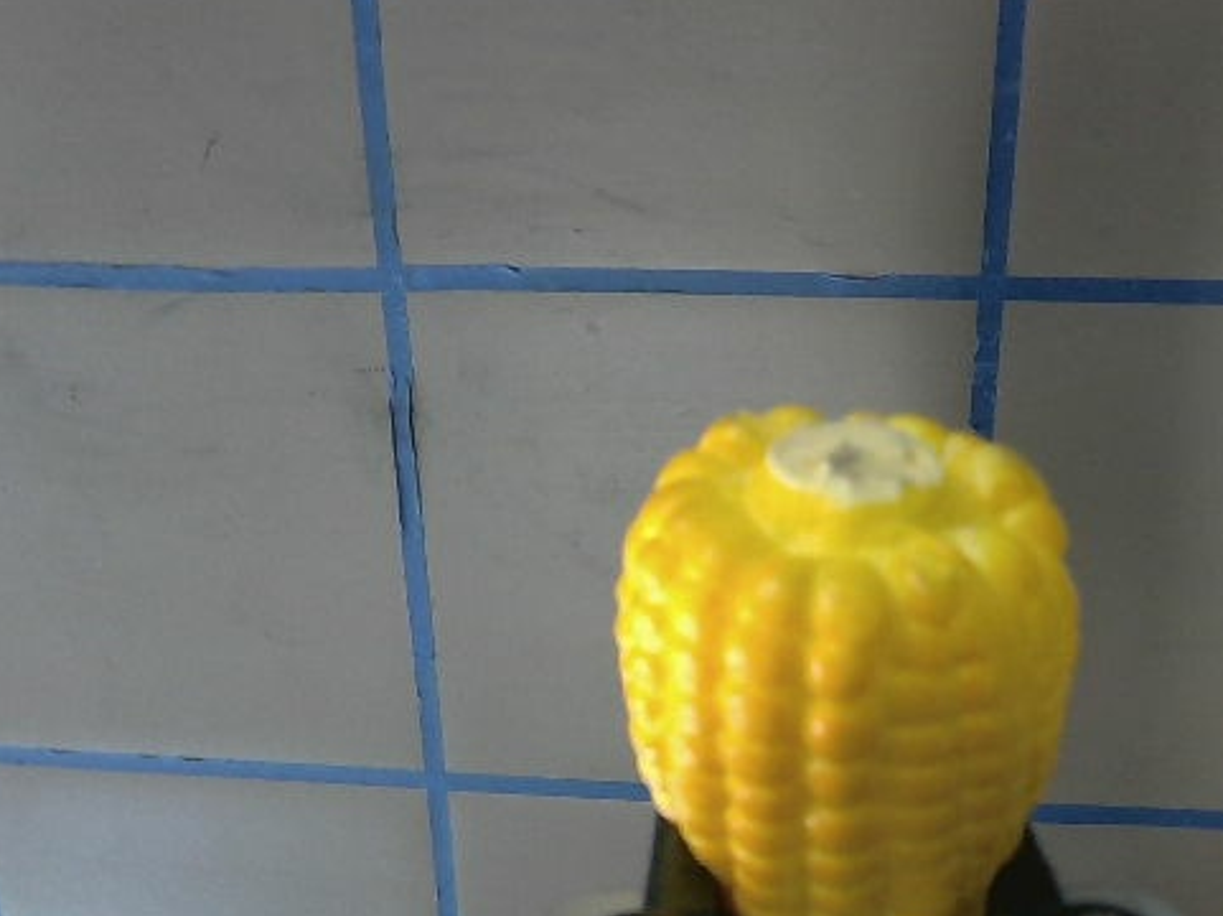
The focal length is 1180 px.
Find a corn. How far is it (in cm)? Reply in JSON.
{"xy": [847, 627], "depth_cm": 10.7}
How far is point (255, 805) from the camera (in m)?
0.565
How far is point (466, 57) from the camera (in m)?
0.448
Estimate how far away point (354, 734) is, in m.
0.547
